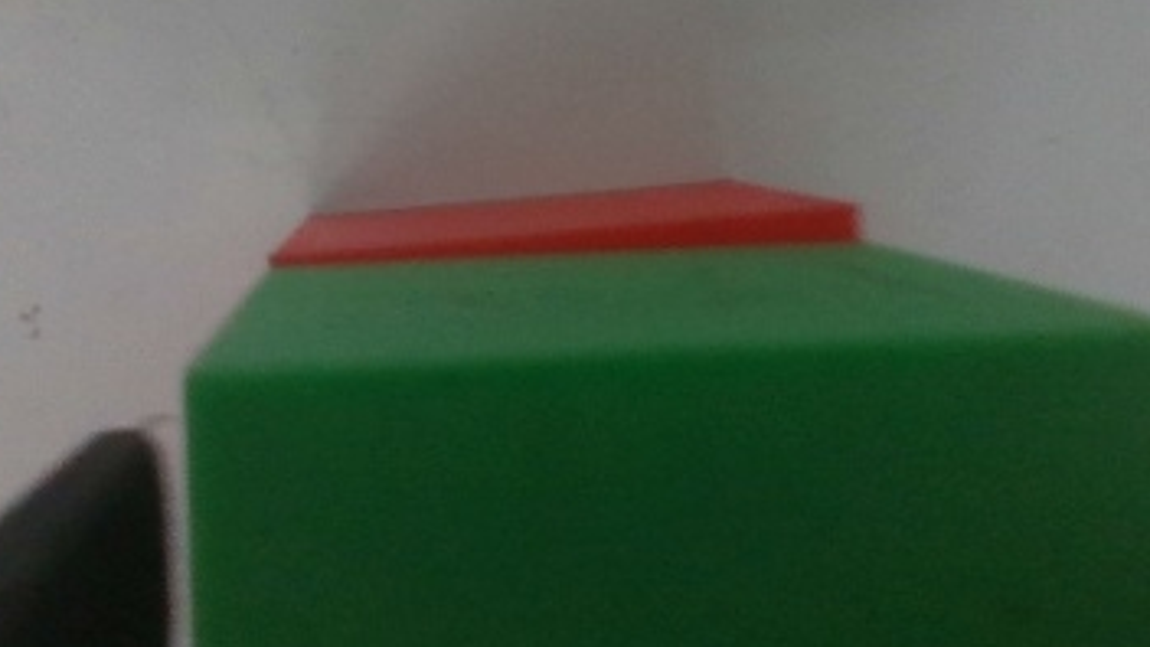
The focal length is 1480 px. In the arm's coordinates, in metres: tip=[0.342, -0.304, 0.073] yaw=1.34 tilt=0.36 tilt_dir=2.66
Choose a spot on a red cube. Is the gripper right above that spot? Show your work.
Red cube: pixel (576, 227)
Spot straight below the gripper: (588, 510)
Gap right in the image ~ 0.004 m
Gap up in the image ~ 0.019 m
Image right, in the arm's axes = (cos(yaw), sin(yaw)) = (cos(1.34), sin(1.34)) = (0.229, 0.973)
Image up, in the arm's axes = (-sin(yaw), cos(yaw)) = (-0.973, 0.229)
Move = gap right * image right + gap up * image up = 0.004 * (0.229, 0.973) + 0.019 * (-0.973, 0.229) = (-0.018, 0.008) m
Goal = tip + move = (0.342, -0.304) + (-0.018, 0.008) = (0.324, -0.296) m
Length of the move = sqrt((-0.018)**2 + 0.008**2) = 0.01970 m
Lined up (within 0.02 m)? 0.01970 < 0.02, so yes
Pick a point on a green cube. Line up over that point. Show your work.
Green cube: pixel (690, 508)
Spot straight below the gripper: (588, 510)
Gap right in the image ~ -0.001 m
Gap up in the image ~ 0.012 m
Image right, in the arm's axes = (cos(yaw), sin(yaw)) = (cos(1.34), sin(1.34)) = (0.229, 0.973)
Image up, in the arm's axes = (-sin(yaw), cos(yaw)) = (-0.973, 0.229)
Move = gap right * image right + gap up * image up = -0.001 * (0.229, 0.973) + 0.012 * (-0.973, 0.229) = (-0.012, 0.002) m
Goal = tip + move = (0.342, -0.304) + (-0.012, 0.002) = (0.330, -0.302) m
Length of the move = sqrt((-0.012)**2 + 0.002**2) = 0.012 m
Lined up to begin with (within 0.02 m)? 0.012 < 0.02, so yes
